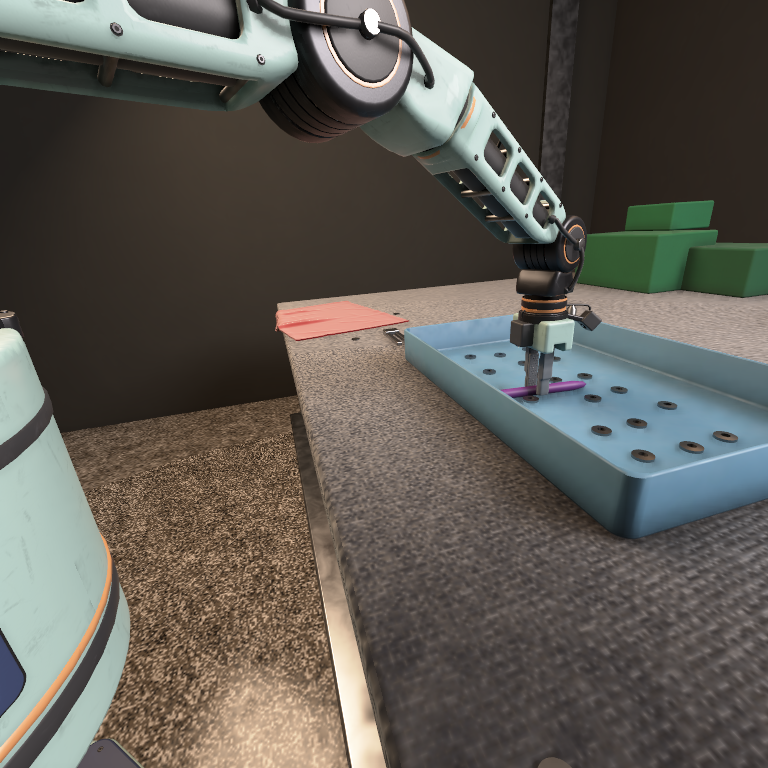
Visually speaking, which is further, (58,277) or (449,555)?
(58,277)

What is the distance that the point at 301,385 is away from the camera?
2.554 feet

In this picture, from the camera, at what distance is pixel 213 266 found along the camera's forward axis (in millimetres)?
2320

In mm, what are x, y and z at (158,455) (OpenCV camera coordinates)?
(-1165, 370, 2068)

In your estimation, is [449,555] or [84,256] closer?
[449,555]

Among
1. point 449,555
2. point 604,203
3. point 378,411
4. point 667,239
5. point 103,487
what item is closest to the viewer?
point 449,555

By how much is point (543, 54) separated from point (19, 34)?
3.118 meters

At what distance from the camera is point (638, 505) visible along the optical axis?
13.52 inches

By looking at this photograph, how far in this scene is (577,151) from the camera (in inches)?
106.41

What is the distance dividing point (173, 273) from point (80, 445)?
1088 mm

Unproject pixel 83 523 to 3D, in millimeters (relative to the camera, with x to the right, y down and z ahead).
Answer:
(-222, 103, 295)

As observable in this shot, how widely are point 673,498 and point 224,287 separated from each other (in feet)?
8.023

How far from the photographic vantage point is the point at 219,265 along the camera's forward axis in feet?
7.633

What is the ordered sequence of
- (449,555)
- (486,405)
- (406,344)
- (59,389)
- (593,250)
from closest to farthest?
(449,555) < (486,405) < (406,344) < (593,250) < (59,389)

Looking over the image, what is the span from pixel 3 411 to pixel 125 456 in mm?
2198

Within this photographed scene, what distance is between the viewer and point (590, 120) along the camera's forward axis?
265.6 centimetres

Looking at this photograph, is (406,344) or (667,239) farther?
(667,239)

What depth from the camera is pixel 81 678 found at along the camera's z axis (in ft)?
0.858

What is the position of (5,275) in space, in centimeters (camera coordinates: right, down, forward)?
(-195.3, -56.0, 206.5)

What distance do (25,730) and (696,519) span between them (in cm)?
51.7

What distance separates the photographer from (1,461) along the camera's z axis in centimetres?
21.8

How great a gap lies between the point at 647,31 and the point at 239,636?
139.64 inches

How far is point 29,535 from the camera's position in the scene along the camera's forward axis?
0.234 metres
